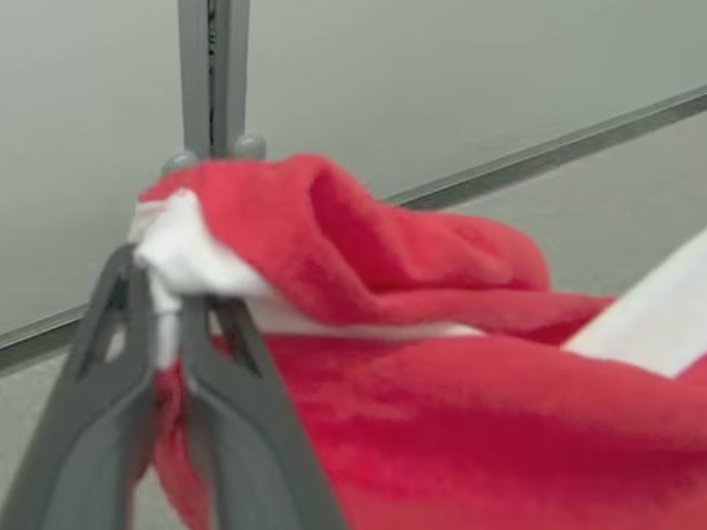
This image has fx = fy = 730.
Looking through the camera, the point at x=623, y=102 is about 43.8 in away.
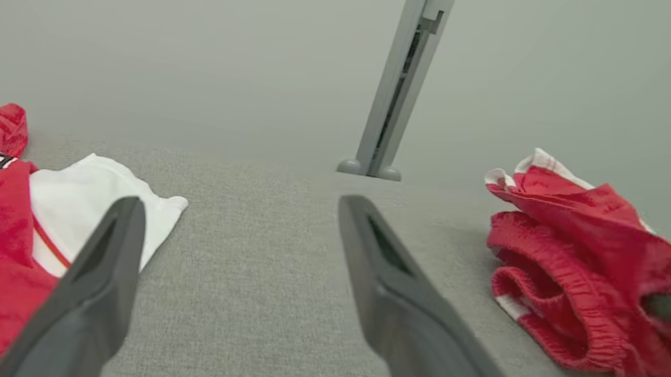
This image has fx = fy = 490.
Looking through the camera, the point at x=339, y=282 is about 12.8 in away.
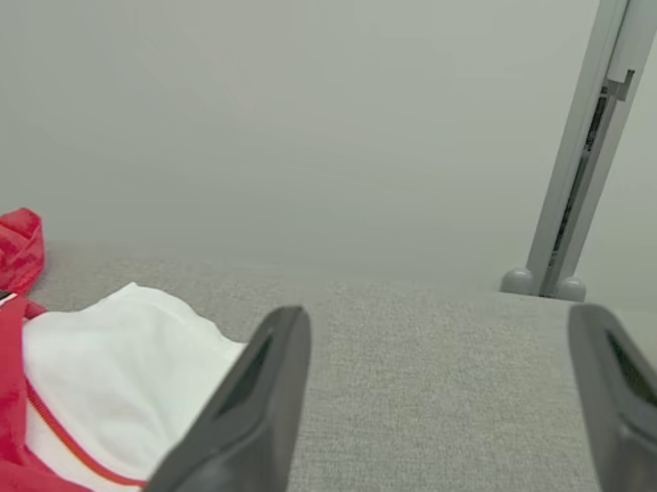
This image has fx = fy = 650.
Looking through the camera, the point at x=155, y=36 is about 28.4 in away.
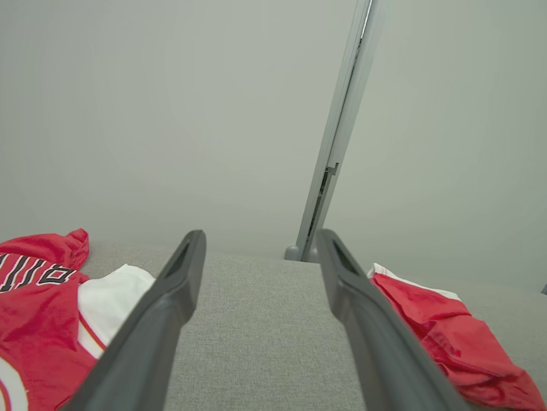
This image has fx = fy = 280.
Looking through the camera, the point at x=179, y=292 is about 3.0 in away.
